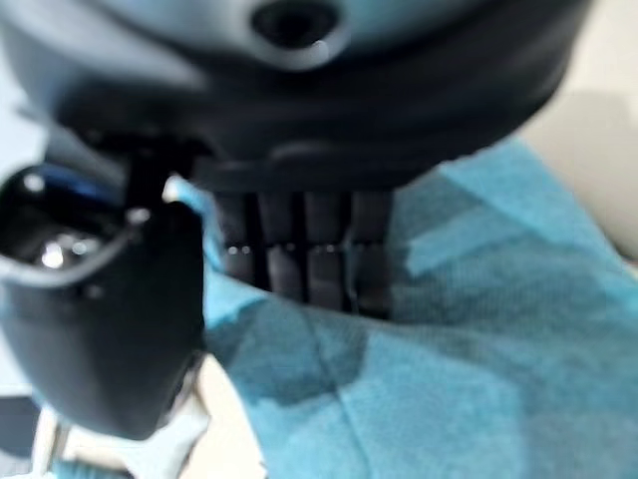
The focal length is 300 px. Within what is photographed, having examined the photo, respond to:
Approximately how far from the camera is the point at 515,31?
45 millimetres

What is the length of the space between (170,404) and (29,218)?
0.054m

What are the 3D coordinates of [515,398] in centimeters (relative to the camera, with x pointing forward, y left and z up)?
(11.0, -7.3, -5.5)

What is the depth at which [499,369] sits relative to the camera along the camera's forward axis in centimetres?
11.6

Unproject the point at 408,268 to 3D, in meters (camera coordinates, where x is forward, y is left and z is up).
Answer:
(0.143, -0.043, -0.009)

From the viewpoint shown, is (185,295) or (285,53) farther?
(185,295)

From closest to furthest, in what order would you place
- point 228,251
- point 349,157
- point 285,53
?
point 285,53 < point 349,157 < point 228,251

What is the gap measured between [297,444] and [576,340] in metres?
0.118

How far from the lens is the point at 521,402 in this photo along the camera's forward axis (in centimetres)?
11.0

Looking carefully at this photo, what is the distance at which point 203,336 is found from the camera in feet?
0.276

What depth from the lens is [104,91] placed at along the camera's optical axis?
48 mm

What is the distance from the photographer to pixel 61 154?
0.192 feet

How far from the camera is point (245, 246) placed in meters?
0.121

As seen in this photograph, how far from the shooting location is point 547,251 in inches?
5.47

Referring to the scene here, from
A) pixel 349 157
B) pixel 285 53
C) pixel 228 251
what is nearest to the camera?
pixel 285 53

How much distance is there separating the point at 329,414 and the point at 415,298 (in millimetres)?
61

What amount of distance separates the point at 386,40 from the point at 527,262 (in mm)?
131

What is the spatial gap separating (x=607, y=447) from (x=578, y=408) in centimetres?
1.5

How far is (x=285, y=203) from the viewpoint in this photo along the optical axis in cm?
10.9

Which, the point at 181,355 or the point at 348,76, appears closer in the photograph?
the point at 348,76

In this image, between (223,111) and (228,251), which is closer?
(223,111)

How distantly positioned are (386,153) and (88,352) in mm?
69

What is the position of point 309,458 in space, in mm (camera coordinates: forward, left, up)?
(108, 3, -75)
